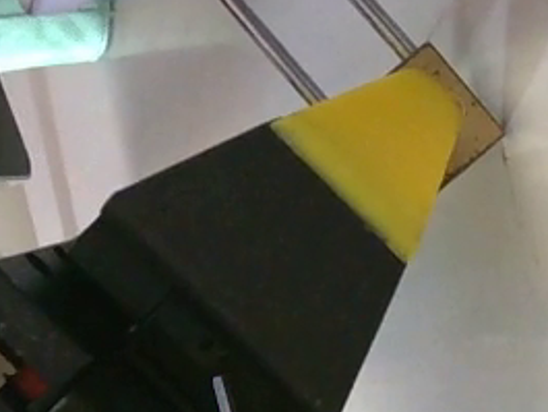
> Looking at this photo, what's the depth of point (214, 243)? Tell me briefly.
5.5in or so.
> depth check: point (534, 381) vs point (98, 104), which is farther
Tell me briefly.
The farther one is point (98, 104).
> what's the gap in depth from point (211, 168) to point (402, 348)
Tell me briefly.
Roughly 3.4in.
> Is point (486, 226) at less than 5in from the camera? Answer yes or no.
no
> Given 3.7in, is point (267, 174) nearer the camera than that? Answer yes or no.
no
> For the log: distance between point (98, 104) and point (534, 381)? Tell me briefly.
Looks like 13.9in.
